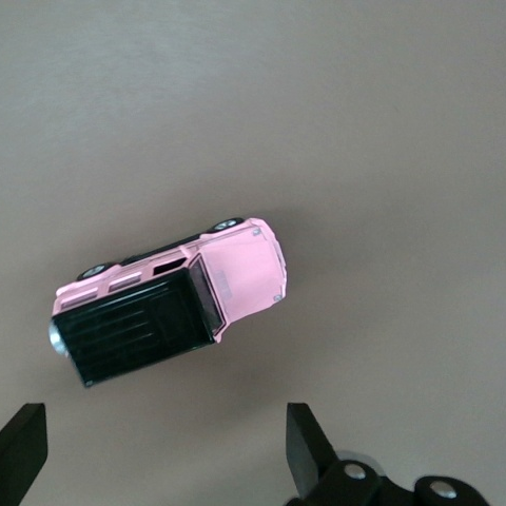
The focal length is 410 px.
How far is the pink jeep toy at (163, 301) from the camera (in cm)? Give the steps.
Real span ≈ 12.7 cm
Opposite edges: (51, 341), (283, 259)
Span in pixels = √((283 - 51)² + (341 - 259)²) = 246 px
Distance from the camera = focal length · real span / span in pixels = 410 · 12.7 / 246 = 21.2 cm
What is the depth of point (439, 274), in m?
0.26
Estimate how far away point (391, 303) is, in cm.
25.8
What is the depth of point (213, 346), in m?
0.26
